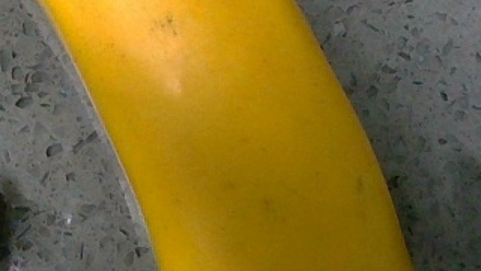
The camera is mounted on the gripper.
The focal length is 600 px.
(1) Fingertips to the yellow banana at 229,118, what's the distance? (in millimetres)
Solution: Approximately 26 mm.
